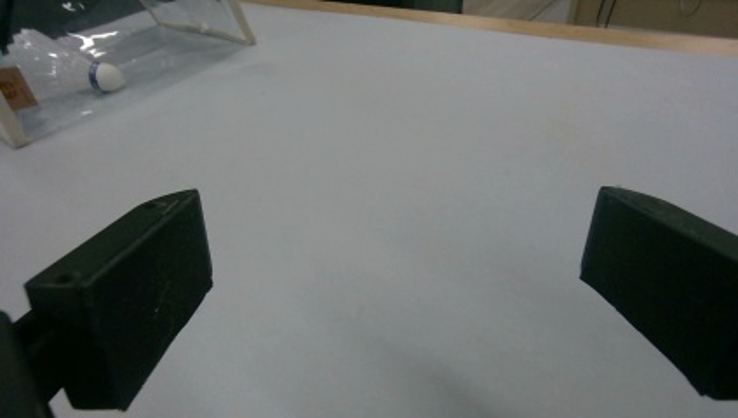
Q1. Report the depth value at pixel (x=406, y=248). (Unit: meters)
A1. Estimated at 0.188 m.

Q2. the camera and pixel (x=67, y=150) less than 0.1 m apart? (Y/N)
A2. N

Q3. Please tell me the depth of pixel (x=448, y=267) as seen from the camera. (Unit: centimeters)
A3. Depth: 17.6 cm.

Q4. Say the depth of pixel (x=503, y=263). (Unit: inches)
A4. 6.9 in from the camera.

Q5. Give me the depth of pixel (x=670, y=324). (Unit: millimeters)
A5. It's 72 mm away.

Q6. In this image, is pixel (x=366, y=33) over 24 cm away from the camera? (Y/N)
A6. Y

